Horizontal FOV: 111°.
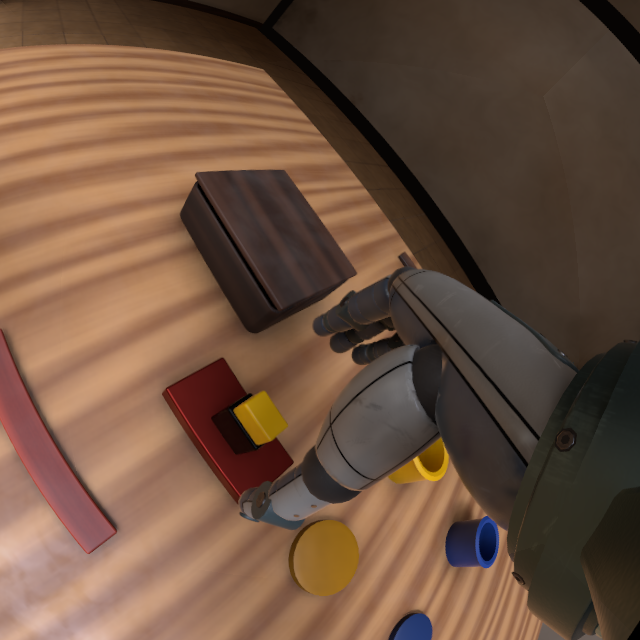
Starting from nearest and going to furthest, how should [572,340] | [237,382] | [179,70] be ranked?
[237,382] < [179,70] < [572,340]

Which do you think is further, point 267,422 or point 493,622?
point 493,622

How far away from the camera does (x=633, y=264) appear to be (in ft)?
7.950

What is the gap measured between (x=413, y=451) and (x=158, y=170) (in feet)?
1.283

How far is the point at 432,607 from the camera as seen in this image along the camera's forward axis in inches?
11.24

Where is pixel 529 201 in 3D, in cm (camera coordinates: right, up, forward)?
(230.6, 130.4, 297.4)

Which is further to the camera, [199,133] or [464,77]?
[464,77]

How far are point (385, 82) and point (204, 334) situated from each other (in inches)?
172.78

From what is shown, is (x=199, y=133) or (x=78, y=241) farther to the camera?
(x=199, y=133)

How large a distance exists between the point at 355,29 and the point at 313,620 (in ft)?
16.897

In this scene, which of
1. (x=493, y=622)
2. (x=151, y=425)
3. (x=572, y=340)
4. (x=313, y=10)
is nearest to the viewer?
(x=151, y=425)

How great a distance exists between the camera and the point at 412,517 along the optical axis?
33.7 cm

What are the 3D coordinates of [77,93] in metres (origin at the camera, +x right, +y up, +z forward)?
(-0.331, 0.309, 0.289)

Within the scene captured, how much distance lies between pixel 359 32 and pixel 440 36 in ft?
3.694

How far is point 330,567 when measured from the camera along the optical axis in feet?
0.787

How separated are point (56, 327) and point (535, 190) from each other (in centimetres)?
397.2

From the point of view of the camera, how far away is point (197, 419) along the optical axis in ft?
0.756

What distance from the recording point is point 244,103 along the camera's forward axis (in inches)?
20.59

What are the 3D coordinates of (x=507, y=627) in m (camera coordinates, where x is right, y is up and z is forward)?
(0.337, -0.553, 0.339)

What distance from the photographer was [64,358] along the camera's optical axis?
0.197 metres

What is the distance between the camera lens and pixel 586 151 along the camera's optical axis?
2.362 m

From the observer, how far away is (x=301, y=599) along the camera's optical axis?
0.217 meters

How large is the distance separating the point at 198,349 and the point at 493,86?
4.093 metres
